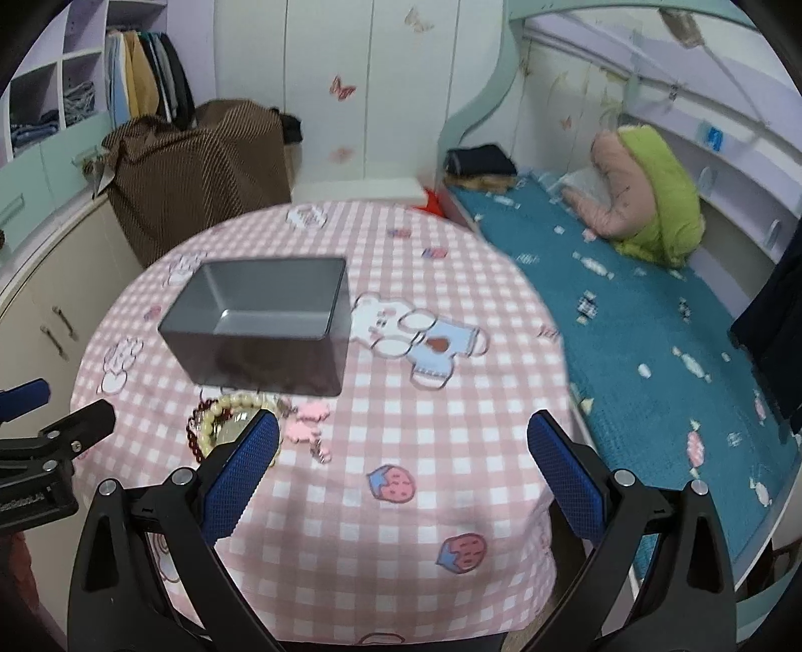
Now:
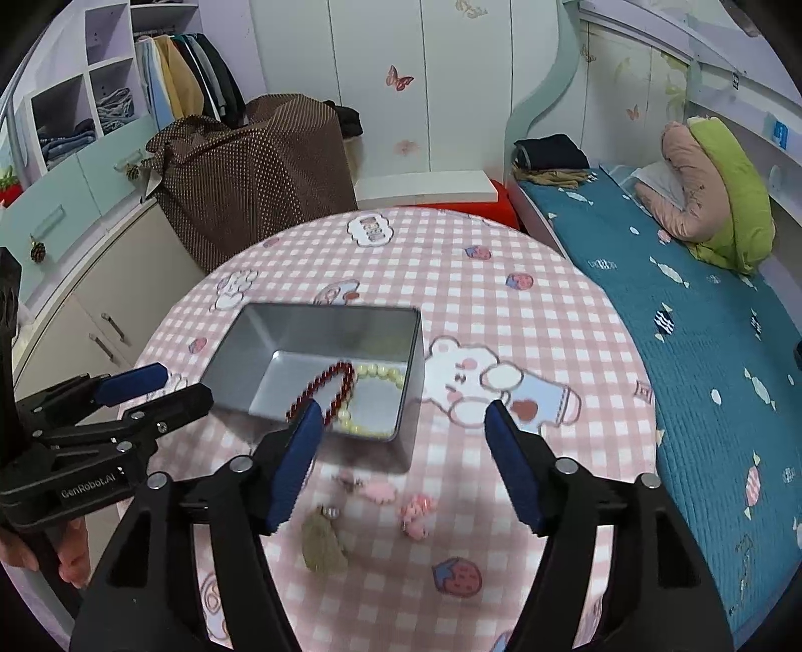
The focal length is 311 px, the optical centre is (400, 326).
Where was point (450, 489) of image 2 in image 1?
[377, 407]
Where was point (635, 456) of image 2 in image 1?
[545, 381]
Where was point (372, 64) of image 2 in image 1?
[318, 74]
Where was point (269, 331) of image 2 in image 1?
[220, 289]
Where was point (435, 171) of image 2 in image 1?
[369, 178]
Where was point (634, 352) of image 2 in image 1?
[537, 305]
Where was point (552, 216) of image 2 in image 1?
[478, 218]
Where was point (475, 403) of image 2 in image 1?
[394, 340]
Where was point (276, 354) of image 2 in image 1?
[225, 313]
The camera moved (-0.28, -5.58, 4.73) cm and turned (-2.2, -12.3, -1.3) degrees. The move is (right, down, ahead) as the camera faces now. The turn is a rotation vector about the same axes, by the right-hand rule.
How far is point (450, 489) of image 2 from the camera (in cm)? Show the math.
In image 1: (377, 407)
Lens distortion: too large to triangulate
Estimated depth ≈ 18.3 cm
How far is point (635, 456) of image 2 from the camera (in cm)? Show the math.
In image 1: (545, 381)
Lens distortion: too large to triangulate
Estimated depth ≈ 16.9 cm
